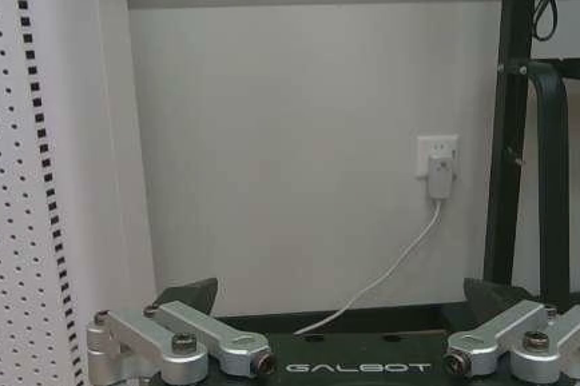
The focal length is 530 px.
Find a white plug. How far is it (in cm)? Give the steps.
Position in the image: (441, 166)
Edge pixels: (440, 155), (440, 199)
Size in pixels = 199 - 155 = 44 px
True size ~ 8.8 cm
Distance = focal length * true size / size in pixels = 530 * 8.8 / 44 = 106.0 cm
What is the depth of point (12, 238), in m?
0.483
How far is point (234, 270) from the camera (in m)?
1.083
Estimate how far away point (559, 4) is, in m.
0.997
